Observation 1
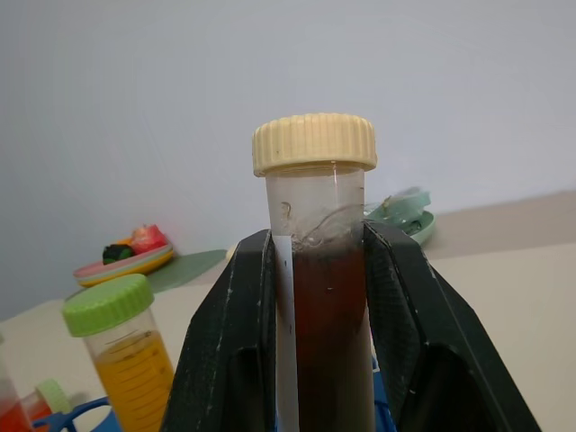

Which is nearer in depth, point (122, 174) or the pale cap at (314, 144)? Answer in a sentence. For point (122, 174) versus the pale cap at (314, 144), closer to the camera is the pale cap at (314, 144).
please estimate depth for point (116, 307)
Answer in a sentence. Seen from the camera, point (116, 307) lies at a depth of 14 centimetres.
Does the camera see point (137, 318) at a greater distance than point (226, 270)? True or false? True
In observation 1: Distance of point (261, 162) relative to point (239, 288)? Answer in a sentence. distance from point (239, 288) to point (261, 162) is roughly 3 centimetres
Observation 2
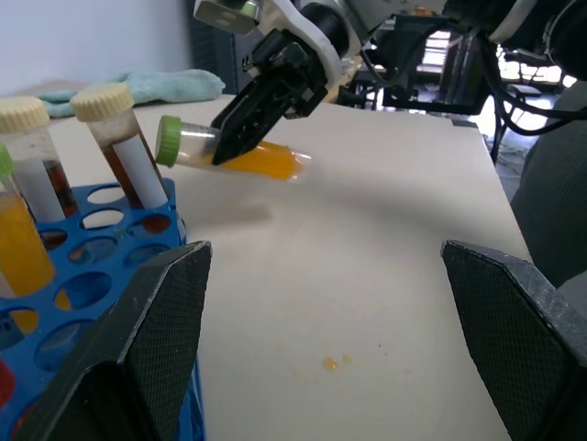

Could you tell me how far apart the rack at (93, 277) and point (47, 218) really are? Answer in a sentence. Measured in 3D, the distance from the rack at (93, 277) to point (47, 218) is 7 centimetres.
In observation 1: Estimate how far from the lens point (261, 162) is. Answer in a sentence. The camera is separated from point (261, 162) by 8 centimetres.
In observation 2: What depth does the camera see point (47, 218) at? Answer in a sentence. The z-distance from the camera to point (47, 218) is 24 centimetres.
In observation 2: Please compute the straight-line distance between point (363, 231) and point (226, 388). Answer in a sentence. A straight line from point (363, 231) to point (226, 388) would be 17 centimetres long.
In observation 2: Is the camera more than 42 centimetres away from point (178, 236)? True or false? False
